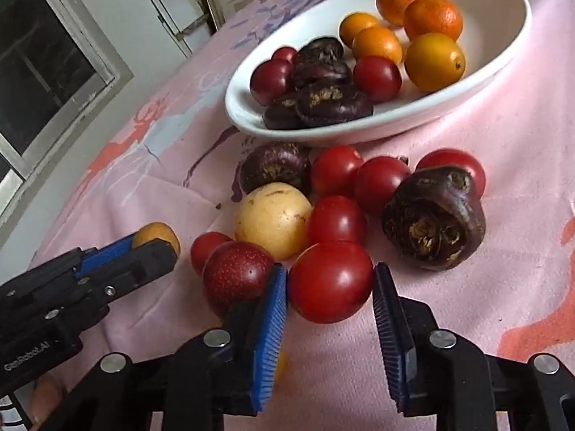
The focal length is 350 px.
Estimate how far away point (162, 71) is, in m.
1.366
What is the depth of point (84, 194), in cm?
36.6
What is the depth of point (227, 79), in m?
0.413
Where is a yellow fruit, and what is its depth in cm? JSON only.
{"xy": [434, 58], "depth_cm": 18.9}
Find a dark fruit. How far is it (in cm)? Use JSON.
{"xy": [276, 160], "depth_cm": 18.9}
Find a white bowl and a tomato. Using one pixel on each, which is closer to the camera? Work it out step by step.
White bowl: at (494, 9), depth: about 23.8 cm
Tomato: at (330, 281), depth: about 11.5 cm
Compare the depths: 11.5 < 23.8
Closer: tomato
